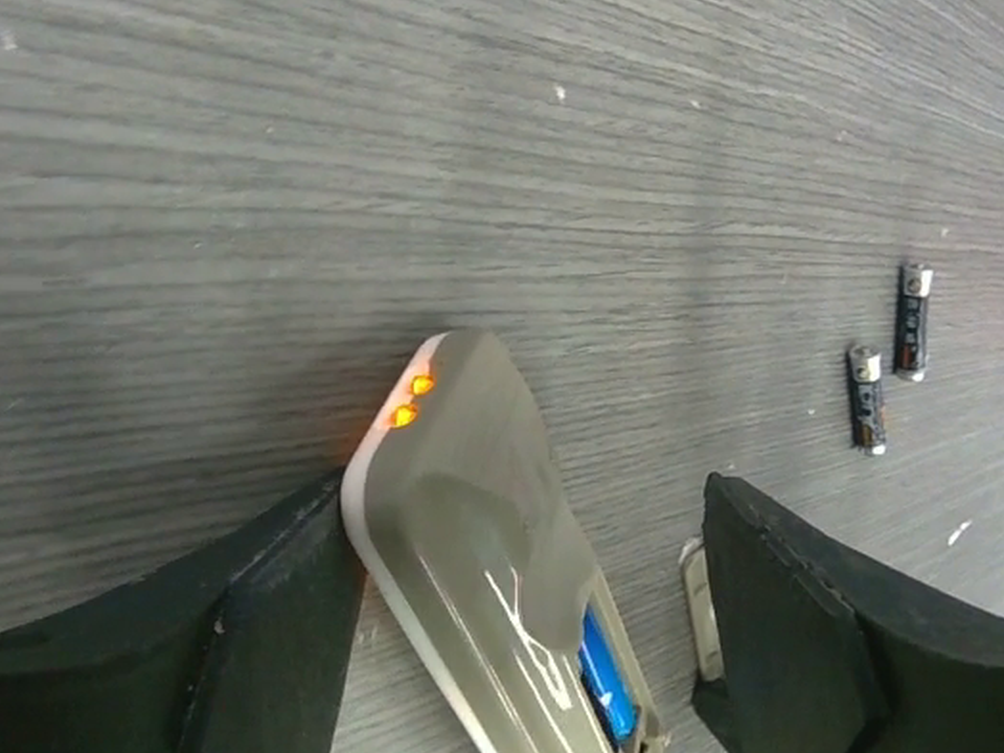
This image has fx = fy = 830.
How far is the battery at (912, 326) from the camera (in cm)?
30.3
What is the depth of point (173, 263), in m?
0.12
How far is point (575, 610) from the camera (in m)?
0.16
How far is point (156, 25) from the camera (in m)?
0.11
